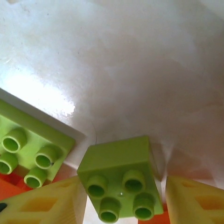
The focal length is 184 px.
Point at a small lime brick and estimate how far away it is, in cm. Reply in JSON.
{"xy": [116, 161], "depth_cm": 7.8}
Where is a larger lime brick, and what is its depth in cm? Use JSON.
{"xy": [15, 140], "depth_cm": 8.1}
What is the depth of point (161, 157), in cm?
9.3
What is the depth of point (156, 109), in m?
0.08
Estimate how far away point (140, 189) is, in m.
0.08
